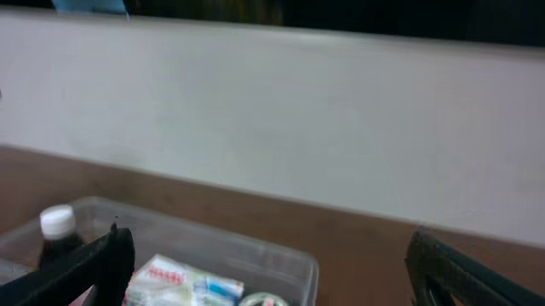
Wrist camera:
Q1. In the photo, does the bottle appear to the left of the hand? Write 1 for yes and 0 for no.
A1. 1

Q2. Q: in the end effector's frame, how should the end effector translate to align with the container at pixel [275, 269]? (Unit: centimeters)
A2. Right by 0.5 cm, down by 18.2 cm

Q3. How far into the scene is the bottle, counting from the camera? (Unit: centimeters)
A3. About 30.3 cm

